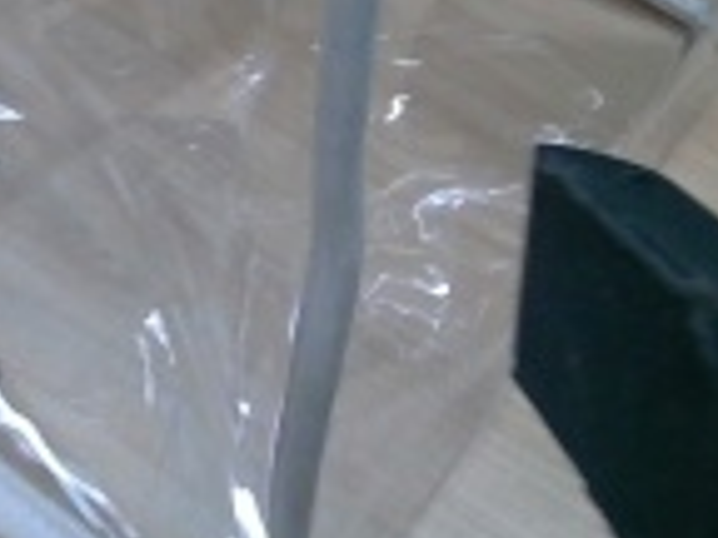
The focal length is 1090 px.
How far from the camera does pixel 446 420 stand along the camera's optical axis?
0.729 ft

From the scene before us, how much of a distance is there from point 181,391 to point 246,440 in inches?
0.61

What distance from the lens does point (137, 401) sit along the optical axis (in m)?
0.20

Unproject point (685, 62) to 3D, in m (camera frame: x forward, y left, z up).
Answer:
(0.316, -0.089, 0.058)

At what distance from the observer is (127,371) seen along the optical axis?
0.21 meters

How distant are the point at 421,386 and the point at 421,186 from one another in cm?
5.5

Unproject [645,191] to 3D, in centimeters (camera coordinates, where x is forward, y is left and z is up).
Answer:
(9.6, -2.3, 0.7)

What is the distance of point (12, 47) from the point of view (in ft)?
0.84

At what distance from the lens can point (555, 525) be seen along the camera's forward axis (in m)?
0.21

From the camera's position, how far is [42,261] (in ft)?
0.72

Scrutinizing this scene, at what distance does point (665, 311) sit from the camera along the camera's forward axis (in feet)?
0.27

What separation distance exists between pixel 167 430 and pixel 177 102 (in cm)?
9.1

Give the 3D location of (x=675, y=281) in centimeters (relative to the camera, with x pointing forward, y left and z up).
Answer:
(8.2, -2.2, -0.1)

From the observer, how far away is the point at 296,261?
0.24m

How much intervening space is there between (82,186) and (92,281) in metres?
0.03

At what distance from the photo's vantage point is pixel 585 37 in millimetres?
312

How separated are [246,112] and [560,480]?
0.11 meters
